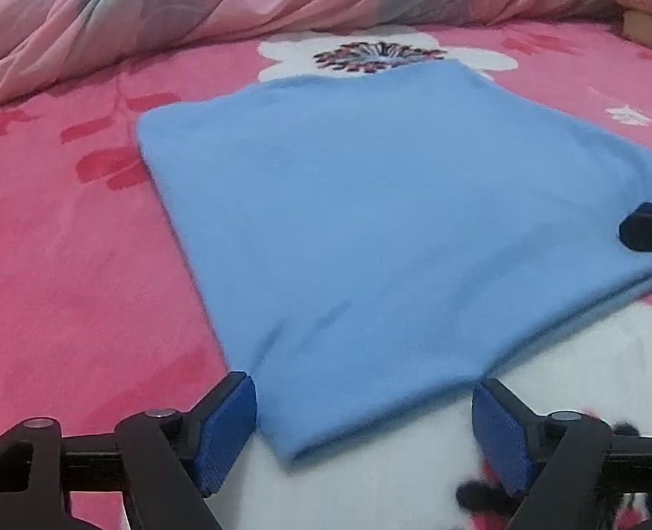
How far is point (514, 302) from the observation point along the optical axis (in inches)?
7.17

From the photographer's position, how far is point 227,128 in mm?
324

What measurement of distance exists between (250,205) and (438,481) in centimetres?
15.2

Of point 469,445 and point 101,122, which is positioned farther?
point 101,122

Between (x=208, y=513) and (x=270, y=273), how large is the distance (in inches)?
5.42

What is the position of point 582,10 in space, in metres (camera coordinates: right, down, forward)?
(0.358, -0.361, 0.675)

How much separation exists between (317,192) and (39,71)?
0.38m

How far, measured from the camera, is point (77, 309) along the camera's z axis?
0.20 meters

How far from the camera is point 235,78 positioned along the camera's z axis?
47.4 centimetres

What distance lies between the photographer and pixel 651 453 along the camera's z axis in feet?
0.27

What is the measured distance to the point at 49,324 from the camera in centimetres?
19.6

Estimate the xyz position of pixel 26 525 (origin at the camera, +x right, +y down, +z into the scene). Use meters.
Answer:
(-0.041, 0.035, 0.062)

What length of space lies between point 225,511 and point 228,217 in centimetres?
13.6

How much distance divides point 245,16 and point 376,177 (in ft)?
1.26

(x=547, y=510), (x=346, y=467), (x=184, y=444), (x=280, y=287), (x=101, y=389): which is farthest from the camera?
(x=280, y=287)

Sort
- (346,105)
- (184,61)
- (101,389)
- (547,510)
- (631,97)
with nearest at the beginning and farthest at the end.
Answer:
1. (547,510)
2. (101,389)
3. (346,105)
4. (631,97)
5. (184,61)

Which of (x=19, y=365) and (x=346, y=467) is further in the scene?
(x=19, y=365)

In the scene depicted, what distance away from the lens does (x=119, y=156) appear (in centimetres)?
33.4

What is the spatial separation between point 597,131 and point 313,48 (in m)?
0.34

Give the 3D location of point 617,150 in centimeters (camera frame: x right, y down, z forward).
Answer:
(15.6, -6.2, 26.9)

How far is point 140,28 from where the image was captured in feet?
1.66

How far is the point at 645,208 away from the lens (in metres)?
0.21
